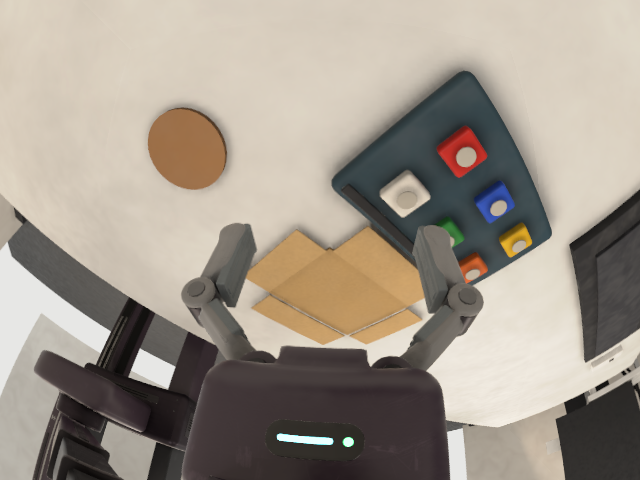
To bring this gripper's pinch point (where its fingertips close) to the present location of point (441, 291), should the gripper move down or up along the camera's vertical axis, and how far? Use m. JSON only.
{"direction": "down", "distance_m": 0.019}

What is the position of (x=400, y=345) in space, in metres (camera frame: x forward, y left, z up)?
(0.531, -0.164, -0.215)

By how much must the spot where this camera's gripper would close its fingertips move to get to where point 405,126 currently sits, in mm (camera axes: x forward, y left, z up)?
(107, -70, 99)

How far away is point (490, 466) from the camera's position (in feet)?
12.179

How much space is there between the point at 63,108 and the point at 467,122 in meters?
0.477

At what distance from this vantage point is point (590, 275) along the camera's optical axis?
33.7 cm

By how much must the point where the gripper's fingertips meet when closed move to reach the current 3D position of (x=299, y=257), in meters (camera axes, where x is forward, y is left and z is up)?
(0.248, 0.033, -0.024)

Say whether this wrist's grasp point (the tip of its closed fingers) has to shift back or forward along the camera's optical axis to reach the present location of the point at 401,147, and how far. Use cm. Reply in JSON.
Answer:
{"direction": "forward", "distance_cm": 11.9}

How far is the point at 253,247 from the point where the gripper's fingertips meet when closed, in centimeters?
3.5

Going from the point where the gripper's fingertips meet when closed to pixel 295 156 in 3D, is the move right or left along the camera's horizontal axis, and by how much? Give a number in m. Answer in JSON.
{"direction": "left", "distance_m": 0.031}

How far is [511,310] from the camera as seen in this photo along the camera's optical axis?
43.7 cm

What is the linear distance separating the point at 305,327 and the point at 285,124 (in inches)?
14.01

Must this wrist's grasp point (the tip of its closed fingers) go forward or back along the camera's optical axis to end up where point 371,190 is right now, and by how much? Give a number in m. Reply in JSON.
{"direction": "forward", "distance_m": 0.153}

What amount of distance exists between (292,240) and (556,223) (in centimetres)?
37.2

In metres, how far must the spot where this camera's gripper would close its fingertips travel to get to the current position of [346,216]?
0.209

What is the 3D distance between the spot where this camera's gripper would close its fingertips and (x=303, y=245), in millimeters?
234

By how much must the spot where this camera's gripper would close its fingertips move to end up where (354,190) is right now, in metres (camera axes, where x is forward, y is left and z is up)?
(0.151, -0.028, 0.047)

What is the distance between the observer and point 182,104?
9.56 inches

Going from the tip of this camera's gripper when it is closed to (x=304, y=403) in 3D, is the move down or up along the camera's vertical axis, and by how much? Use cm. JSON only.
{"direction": "down", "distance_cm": 3.5}

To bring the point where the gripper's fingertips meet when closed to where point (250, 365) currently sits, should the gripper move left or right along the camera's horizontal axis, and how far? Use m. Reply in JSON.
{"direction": "left", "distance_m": 0.022}
